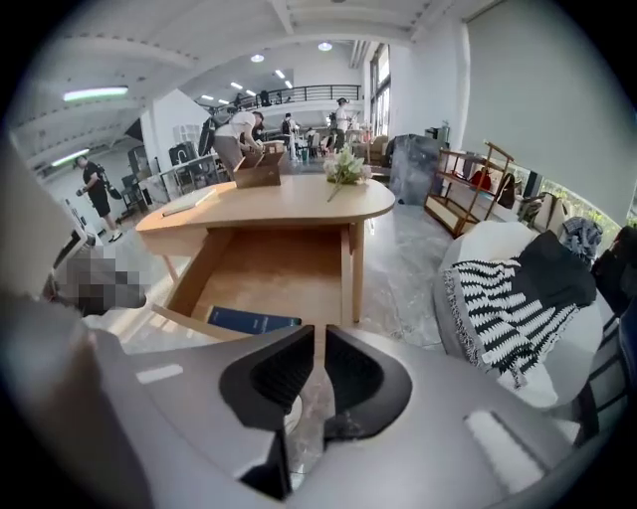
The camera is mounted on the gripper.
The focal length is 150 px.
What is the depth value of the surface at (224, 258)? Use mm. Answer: Depth: 343 mm.
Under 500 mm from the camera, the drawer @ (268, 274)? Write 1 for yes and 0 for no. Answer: 1
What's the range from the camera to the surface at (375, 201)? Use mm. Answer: I'd estimate 330 mm.
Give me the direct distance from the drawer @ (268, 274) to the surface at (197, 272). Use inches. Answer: About 6.4 in, straight-line.
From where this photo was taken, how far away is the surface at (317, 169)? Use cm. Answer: Roughly 247.2 cm from the viewpoint.
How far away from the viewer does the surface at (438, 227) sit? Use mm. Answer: Depth: 1146 mm.
